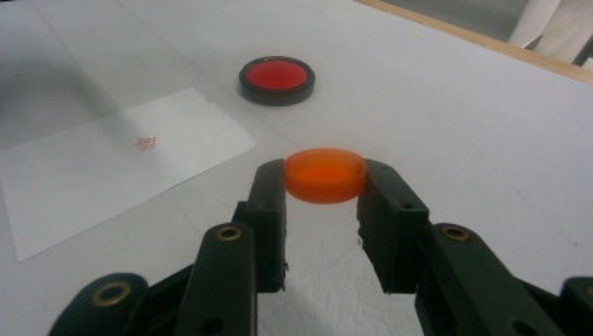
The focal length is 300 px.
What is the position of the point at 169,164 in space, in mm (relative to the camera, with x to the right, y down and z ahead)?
(-86, -3, 207)

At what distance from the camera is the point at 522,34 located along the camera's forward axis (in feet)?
4.738

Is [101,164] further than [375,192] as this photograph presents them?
Yes

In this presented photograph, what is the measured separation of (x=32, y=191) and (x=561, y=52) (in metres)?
2.465

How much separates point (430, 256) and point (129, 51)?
361 mm

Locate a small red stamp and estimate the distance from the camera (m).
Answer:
[146,143], 0.222 m

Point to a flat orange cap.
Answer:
(325,174)

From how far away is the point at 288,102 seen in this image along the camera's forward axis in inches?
10.20

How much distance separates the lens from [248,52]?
0.331 metres

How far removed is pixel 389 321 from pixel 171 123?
20.3 centimetres

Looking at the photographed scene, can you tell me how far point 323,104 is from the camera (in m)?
0.266

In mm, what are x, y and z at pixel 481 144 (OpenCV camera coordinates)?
(145, -18, 234)

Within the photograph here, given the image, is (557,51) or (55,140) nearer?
(55,140)

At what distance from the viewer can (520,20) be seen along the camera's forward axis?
1297 mm

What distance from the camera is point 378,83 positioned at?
0.966ft

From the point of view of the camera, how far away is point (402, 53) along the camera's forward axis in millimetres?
341

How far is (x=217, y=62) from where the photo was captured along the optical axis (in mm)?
312

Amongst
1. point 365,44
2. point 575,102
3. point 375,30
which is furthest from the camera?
point 375,30

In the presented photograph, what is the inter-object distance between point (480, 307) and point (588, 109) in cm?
33.4
